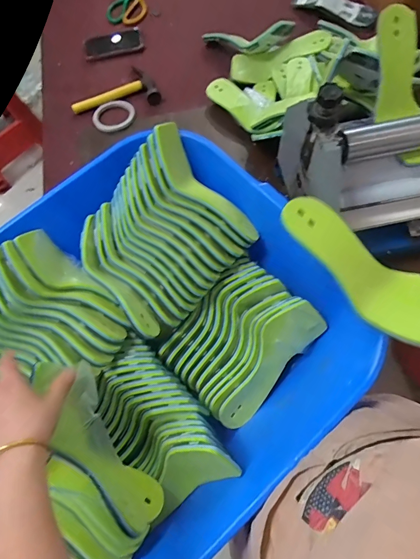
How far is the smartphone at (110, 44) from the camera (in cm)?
91.6
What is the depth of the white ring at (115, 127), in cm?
83.0
